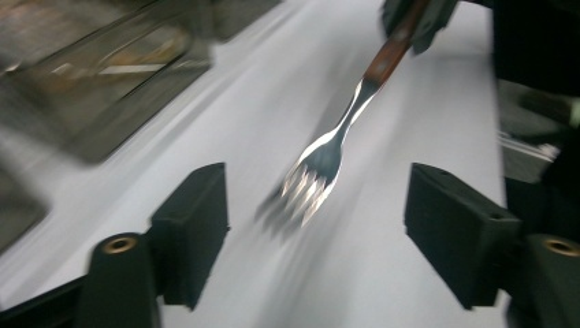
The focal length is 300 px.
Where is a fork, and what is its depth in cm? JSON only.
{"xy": [308, 182], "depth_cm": 20.2}
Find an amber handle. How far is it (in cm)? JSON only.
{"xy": [397, 44], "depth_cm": 18.1}
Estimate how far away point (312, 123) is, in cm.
24.6
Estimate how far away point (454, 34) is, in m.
0.372
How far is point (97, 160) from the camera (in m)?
0.199
